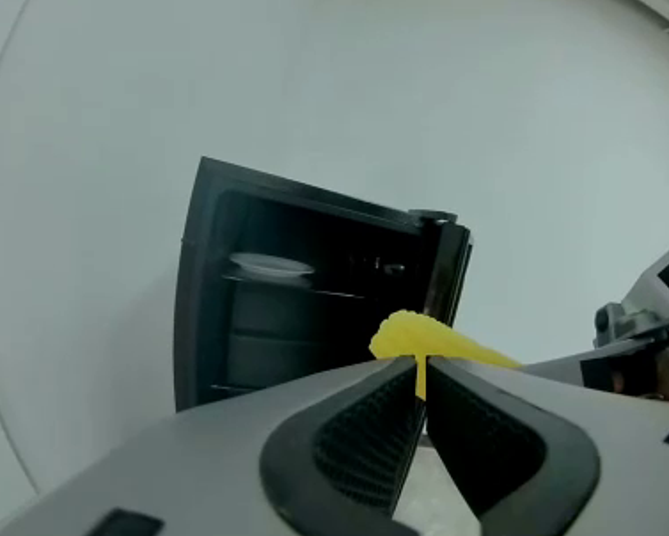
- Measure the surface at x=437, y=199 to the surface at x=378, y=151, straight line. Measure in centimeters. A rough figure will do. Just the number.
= 30
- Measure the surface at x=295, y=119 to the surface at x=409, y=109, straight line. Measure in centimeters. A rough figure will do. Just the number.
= 48
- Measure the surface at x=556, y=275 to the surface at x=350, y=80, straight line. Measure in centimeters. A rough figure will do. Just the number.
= 124
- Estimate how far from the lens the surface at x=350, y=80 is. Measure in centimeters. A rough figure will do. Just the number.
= 97
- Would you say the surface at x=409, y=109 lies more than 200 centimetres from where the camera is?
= No.
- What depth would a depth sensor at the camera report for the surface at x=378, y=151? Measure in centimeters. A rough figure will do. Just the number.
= 99
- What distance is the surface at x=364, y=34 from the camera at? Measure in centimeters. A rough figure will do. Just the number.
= 92
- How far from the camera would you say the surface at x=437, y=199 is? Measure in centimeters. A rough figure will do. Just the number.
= 96
